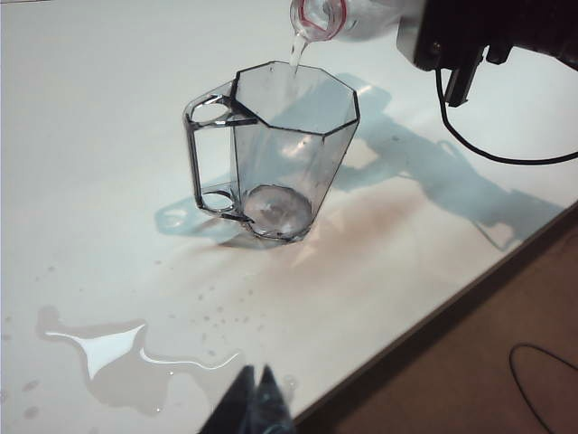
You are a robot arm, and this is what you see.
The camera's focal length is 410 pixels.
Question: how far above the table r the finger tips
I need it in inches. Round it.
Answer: 5 in

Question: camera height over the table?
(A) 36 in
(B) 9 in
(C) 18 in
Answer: B

